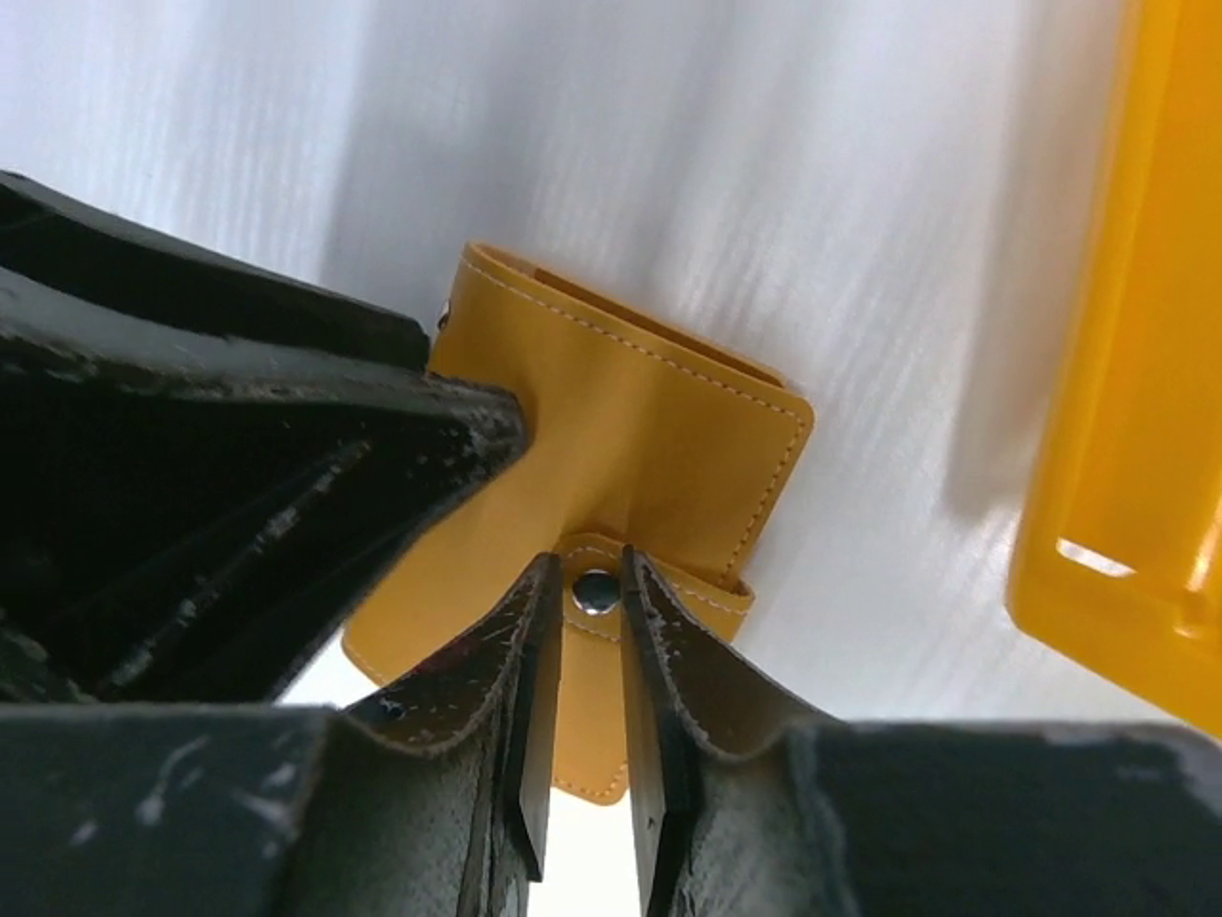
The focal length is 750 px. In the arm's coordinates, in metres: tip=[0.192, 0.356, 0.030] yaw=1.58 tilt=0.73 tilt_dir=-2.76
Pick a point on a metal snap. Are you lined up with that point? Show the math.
Metal snap: pixel (596, 591)
Where the gripper would land if it went straight down: (595, 563)
Error right in the image ≈ 0.001 m
Error up in the image ≈ -0.006 m
Image right, in the arm's axes = (cos(yaw), sin(yaw)) = (cos(1.58), sin(1.58)) = (-0.009, 1.000)
Image up, in the arm's axes = (-sin(yaw), cos(yaw)) = (-1.000, -0.009)
Move = error right × image right + error up × image up = 0.001 × (-0.009, 1.000) + (-0.006) × (-1.000, -0.009) = (0.006, 0.001) m
Goal = tip + move = (0.192, 0.356) + (0.006, 0.001) = (0.198, 0.357) m
Length of the move = √(0.006² + 0.001²) = 0.006 m
Lined up (within 0.02 m)? 0.006 < 0.02, so yes
